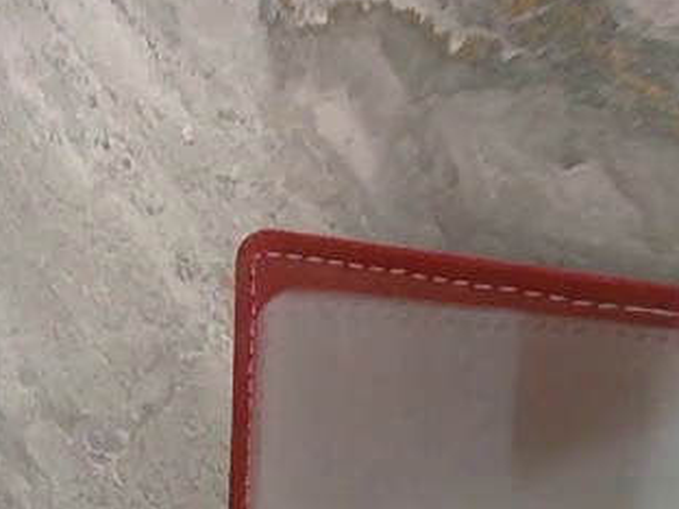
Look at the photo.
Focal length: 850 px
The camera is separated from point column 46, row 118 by 19.9 cm.
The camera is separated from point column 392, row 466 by 11.3 cm.
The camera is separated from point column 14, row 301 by 21.8 cm.
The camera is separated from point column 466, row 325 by 10.7 cm.
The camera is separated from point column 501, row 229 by 12.3 cm.
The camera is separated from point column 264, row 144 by 15.3 cm.
